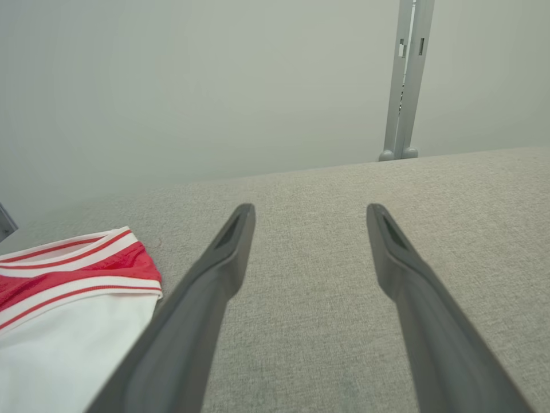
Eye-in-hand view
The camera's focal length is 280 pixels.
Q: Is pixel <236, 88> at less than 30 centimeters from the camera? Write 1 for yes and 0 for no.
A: 0
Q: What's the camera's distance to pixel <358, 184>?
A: Approx. 0.331 meters.
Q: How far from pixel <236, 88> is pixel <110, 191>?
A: Approx. 0.401 meters.
